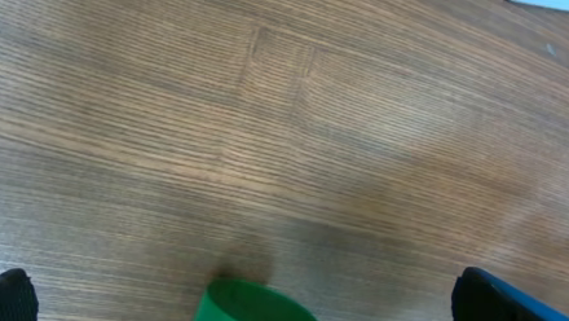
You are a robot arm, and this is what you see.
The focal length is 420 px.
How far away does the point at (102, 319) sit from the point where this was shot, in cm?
The depth is 23.2 centimeters.

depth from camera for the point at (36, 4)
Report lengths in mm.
The camera is 198 millimeters from the point at (36, 4).

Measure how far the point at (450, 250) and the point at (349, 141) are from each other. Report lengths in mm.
Estimated: 113 millimeters.

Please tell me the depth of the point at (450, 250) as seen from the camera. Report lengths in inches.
The depth is 12.1 inches.

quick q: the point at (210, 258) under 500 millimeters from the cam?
yes

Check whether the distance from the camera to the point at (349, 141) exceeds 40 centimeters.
no

